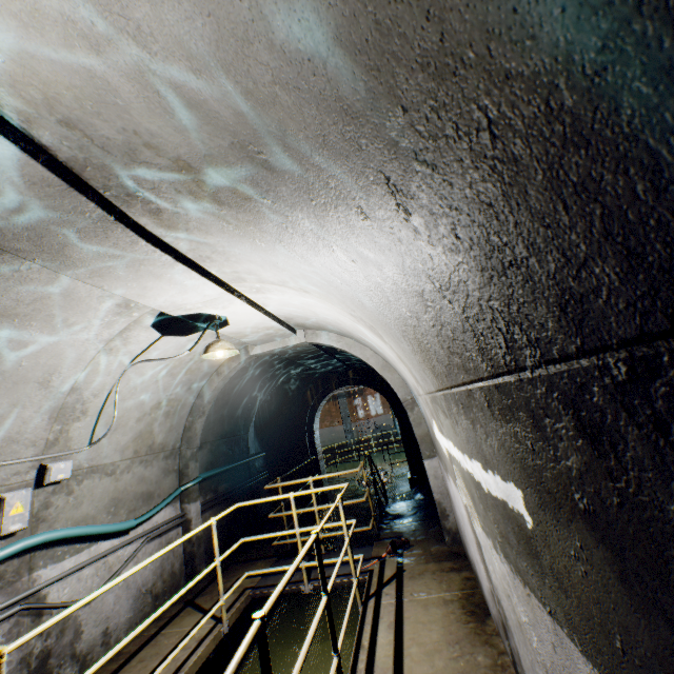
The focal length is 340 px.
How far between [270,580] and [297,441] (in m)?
7.46

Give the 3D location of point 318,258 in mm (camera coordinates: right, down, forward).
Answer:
(-113, -480, 2061)

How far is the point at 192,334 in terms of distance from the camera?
4891mm

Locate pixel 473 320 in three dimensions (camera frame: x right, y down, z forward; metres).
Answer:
(0.37, -0.04, 0.91)

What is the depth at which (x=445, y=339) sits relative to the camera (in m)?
1.24

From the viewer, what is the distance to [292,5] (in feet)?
2.13

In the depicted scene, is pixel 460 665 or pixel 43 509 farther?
pixel 43 509

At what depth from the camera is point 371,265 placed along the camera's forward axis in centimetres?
146

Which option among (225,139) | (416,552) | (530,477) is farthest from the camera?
(416,552)

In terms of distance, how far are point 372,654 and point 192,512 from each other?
396cm

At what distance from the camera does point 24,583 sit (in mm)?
3506

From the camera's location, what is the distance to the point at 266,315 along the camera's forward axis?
15.6 feet

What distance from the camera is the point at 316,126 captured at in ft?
2.94

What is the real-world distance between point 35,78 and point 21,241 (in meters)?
1.30

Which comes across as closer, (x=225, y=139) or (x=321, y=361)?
(x=225, y=139)

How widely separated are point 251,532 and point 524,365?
887 centimetres

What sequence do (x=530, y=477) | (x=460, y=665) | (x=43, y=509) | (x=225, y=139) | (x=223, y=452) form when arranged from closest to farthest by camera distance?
(x=530, y=477) → (x=225, y=139) → (x=460, y=665) → (x=43, y=509) → (x=223, y=452)

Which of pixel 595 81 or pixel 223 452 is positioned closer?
pixel 595 81

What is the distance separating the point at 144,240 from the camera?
8.19ft

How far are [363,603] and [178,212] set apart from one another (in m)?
4.63

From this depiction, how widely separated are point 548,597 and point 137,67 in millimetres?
2386

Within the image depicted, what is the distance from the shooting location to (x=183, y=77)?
1.09 metres

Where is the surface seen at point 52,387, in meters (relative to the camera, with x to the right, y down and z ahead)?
(-3.10, 0.54, 3.67)
